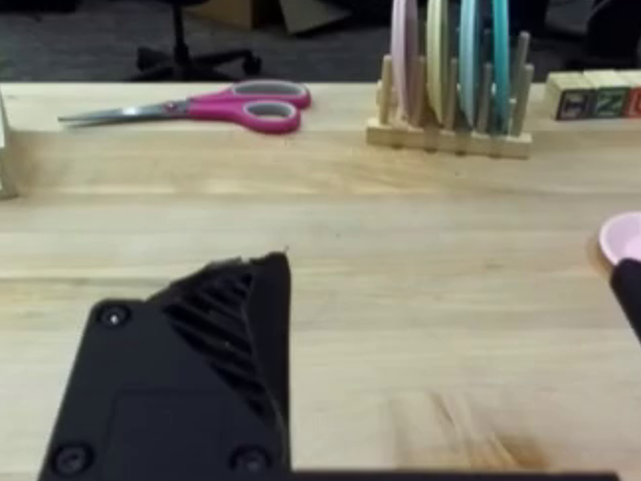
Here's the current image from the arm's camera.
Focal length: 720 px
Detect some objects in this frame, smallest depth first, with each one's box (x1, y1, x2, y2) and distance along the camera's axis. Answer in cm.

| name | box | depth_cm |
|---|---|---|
| wooden letter block | [556, 89, 595, 121] | 59.7 |
| wooden letter block | [592, 87, 629, 119] | 60.0 |
| pink scissors | [59, 79, 311, 135] | 60.2 |

